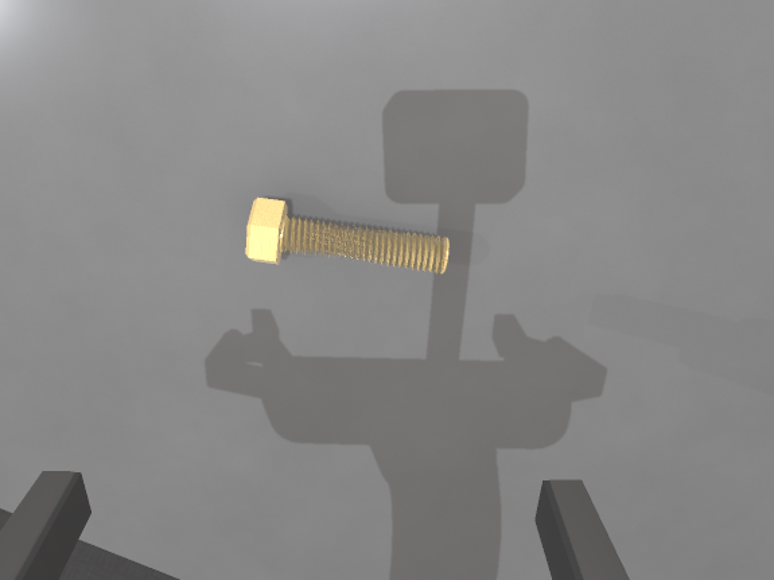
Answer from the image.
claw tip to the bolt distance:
5 in.
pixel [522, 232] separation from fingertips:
7 in.
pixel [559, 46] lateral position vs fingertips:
Right: 3 in.
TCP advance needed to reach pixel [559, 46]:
6 in.
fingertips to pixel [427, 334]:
6 in.
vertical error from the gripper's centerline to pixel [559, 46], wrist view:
Up: 3 in.
